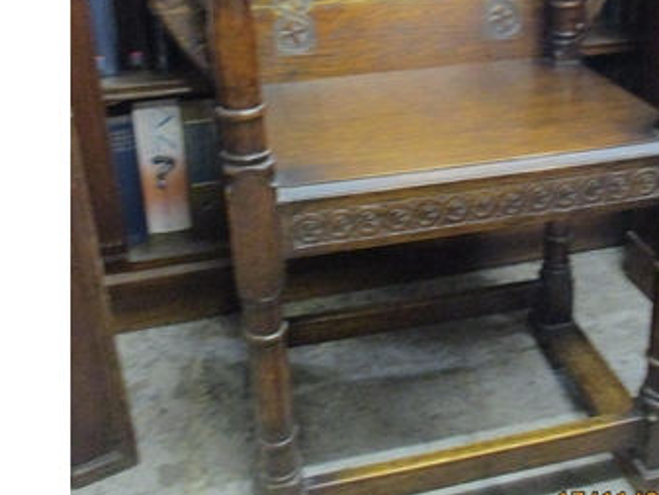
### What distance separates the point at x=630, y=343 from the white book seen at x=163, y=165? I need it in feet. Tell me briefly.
Estimated: 2.6 ft.

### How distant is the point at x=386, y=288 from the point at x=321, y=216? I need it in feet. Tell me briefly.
2.4 ft or so.

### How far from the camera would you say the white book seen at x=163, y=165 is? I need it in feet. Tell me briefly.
The depth is 6.6 ft.

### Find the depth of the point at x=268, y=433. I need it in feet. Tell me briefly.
It's 4.9 ft away.

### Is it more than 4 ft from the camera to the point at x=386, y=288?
Yes.

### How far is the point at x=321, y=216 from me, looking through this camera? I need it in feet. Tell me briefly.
Its depth is about 4.6 ft.

